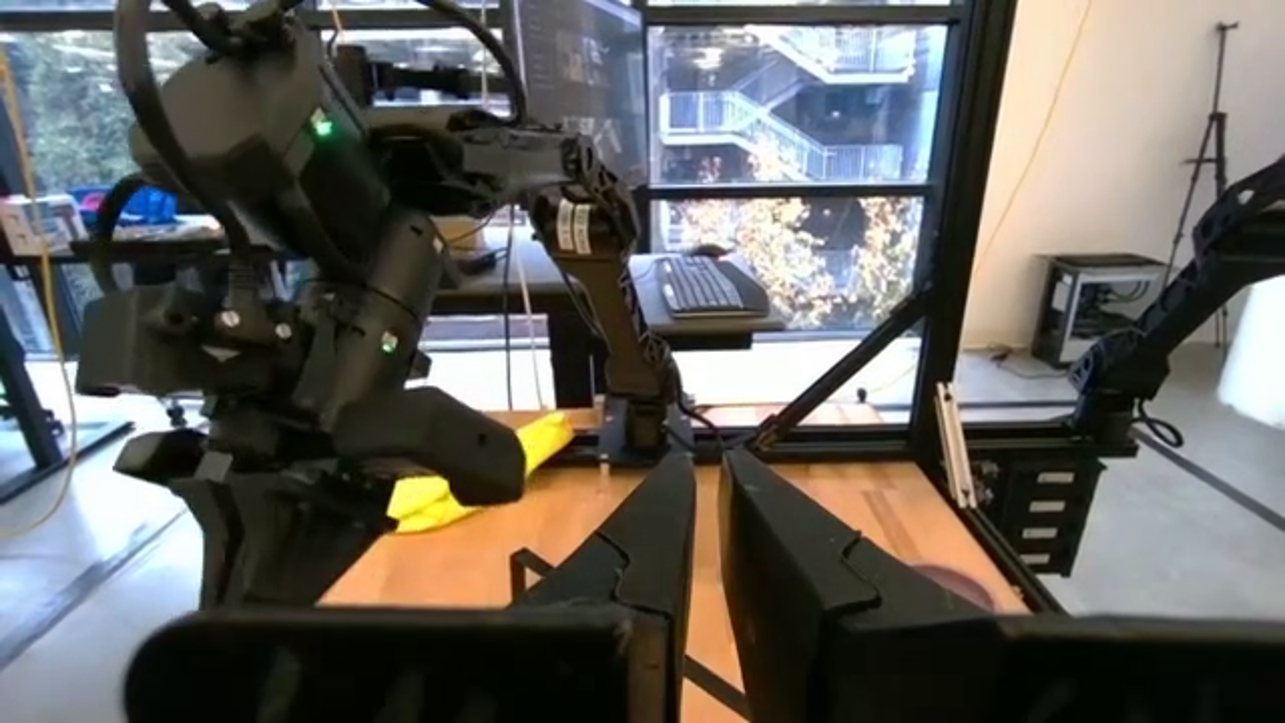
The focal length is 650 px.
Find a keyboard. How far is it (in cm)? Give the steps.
Location: (707, 288)
Endpoints: (661, 286), (759, 286)
Size in the image = 759 - 661 = 98 px
Physical size ≈ 21.0 cm
Depth = focal length * physical size / size in the image = 650 * 21.0 / 98 = 139.3 cm
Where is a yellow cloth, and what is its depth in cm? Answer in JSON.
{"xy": [426, 509], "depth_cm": 73.2}
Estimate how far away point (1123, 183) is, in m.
3.328
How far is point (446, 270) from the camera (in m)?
0.315
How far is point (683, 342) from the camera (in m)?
1.221
